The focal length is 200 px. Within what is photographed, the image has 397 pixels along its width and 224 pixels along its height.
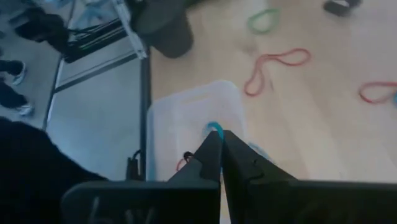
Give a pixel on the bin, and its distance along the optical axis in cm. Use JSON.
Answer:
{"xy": [186, 105], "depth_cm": 39.0}

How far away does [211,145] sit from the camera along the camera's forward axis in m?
0.089

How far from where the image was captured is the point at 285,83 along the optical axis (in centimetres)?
33.8

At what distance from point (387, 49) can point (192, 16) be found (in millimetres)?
387

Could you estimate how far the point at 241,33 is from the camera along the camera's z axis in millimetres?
420

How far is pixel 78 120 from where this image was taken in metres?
1.611

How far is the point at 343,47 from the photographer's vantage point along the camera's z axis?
1.077 ft

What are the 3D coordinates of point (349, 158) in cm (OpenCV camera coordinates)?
(19.7, 6.2, 26.1)

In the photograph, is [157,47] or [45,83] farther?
[45,83]

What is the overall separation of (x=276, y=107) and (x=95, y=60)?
1.952 meters

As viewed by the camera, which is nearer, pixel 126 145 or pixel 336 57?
pixel 336 57

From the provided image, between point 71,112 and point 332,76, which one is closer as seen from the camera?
point 332,76

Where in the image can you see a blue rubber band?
[213,126]

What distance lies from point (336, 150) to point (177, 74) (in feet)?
1.021

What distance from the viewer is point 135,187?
3.4cm

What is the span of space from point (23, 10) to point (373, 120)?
2.354 feet

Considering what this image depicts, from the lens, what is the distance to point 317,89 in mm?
315

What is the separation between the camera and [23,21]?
48.0cm

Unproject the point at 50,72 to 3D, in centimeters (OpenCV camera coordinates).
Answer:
(-167.2, -44.1, 225.1)
